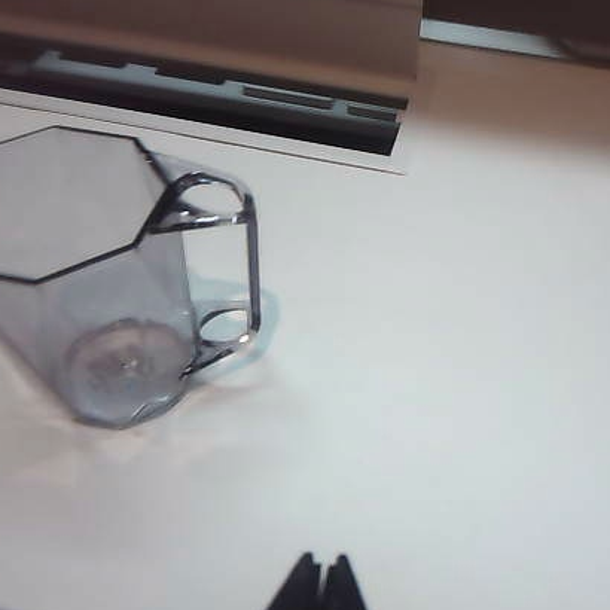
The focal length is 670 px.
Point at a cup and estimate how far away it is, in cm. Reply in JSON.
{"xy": [92, 278], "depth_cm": 21.8}
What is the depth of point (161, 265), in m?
0.239
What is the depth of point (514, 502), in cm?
27.6
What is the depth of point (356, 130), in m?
0.431
